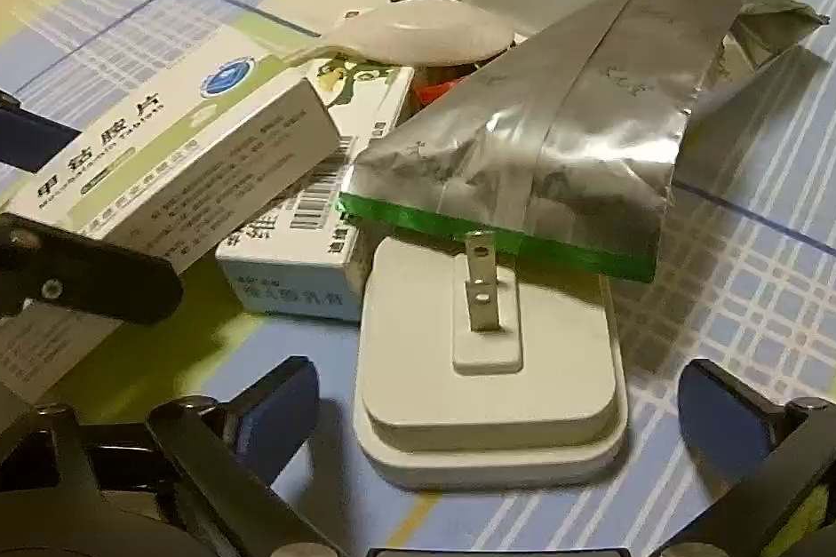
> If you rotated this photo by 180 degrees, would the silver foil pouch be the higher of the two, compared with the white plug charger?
no
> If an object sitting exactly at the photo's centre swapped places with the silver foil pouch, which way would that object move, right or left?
right
